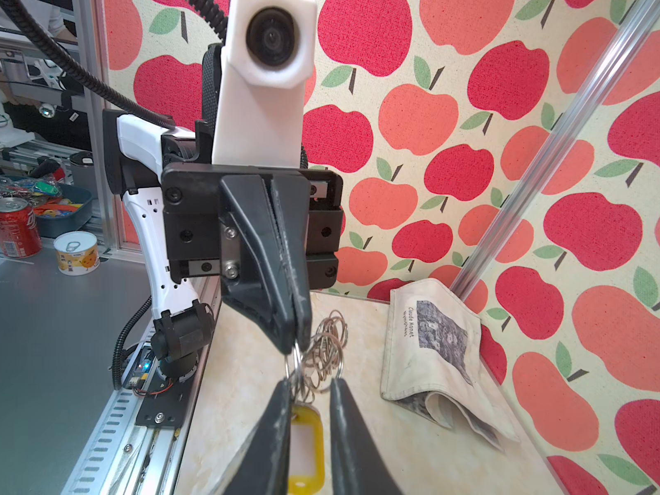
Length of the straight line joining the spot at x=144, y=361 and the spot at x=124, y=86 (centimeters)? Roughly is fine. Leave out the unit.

51

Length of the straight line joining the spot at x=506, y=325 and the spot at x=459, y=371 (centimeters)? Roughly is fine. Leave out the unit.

24

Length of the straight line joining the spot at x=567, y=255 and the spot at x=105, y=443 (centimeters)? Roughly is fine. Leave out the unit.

95

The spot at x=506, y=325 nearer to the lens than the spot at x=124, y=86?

No.

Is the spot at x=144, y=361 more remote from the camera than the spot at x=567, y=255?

No.

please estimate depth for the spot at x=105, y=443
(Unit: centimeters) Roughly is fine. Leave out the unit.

40

